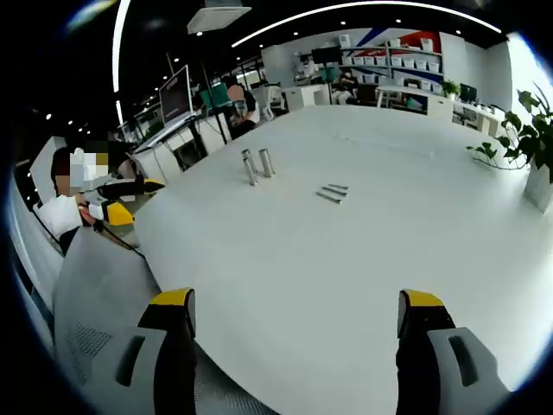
Taking the metal pins near <266, 164> as the closer one, how much farther is point <352, 71> in mm?
3626 millimeters.
Estimate the distance that separates the metal pins near <266, 164> and point <404, 136>. (Unit: mm)
466 millimeters.
Tell me which of point <405, 191> and point <248, 77> is more distant from the lens.
Point <248, 77>.
Depth to point <262, 277>, please. (Unit: mm)
221 millimeters.
